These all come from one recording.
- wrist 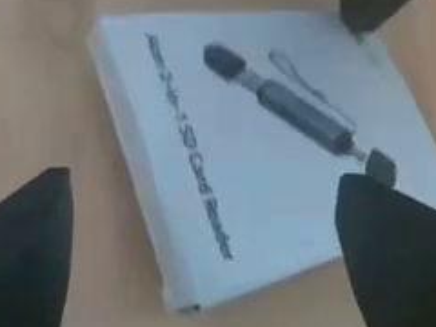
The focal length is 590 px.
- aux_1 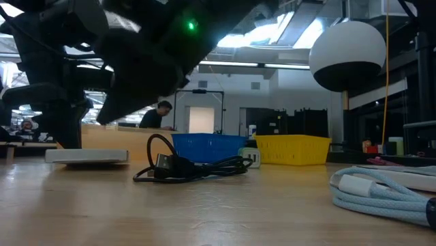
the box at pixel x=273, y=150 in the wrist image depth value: 0.183 m
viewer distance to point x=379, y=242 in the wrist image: 0.093 m
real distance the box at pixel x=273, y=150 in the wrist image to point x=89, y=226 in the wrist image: 0.059 m
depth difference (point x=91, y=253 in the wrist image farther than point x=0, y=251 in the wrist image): 0.093 m
